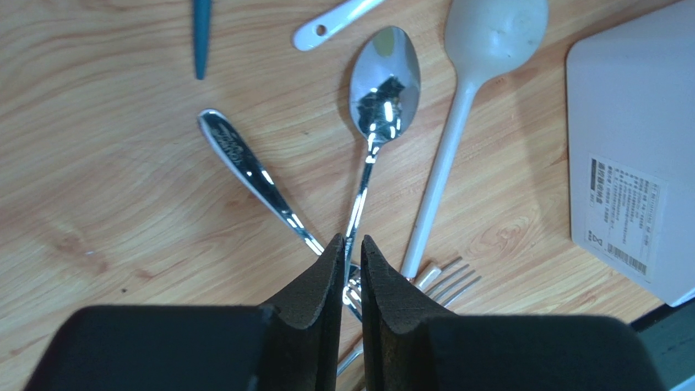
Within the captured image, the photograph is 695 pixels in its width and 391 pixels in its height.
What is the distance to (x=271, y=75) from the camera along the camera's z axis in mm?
166

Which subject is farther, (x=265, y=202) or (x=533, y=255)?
(x=533, y=255)

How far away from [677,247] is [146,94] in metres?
0.26

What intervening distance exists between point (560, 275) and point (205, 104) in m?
0.27

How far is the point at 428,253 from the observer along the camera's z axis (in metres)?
0.23

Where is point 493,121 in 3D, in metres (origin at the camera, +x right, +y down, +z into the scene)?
(0.084, -0.043, 0.204)

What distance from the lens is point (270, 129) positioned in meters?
0.17

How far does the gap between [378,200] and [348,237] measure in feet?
0.09

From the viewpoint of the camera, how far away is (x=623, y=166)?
0.615 feet

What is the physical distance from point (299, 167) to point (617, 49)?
168 mm

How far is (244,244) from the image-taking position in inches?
7.66

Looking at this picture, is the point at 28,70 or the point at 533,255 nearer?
the point at 28,70

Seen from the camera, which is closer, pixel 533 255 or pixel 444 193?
pixel 444 193

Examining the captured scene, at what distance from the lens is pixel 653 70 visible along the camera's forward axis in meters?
0.15

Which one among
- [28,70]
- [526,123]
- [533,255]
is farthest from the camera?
[533,255]

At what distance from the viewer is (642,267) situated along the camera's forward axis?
0.20m

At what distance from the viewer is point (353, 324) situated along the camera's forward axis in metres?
0.24

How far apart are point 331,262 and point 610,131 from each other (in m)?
0.17

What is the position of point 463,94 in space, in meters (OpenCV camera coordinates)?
(0.061, -0.053, 0.188)

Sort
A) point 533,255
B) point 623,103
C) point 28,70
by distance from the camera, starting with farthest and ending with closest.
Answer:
point 533,255, point 623,103, point 28,70

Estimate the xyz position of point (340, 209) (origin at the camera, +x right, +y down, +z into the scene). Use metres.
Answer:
(-0.004, 0.008, 0.201)

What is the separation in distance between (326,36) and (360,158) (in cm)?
6.3

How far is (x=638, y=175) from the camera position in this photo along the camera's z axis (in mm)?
181
